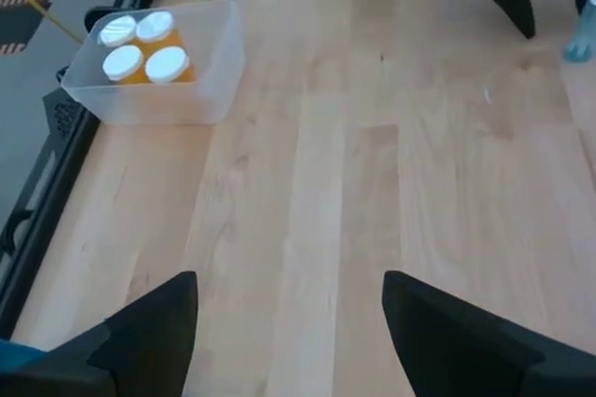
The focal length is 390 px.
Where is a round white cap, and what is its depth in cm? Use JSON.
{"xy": [169, 61], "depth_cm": 39.3}
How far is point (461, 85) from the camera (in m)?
0.368
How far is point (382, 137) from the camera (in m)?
0.363
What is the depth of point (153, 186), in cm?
40.9
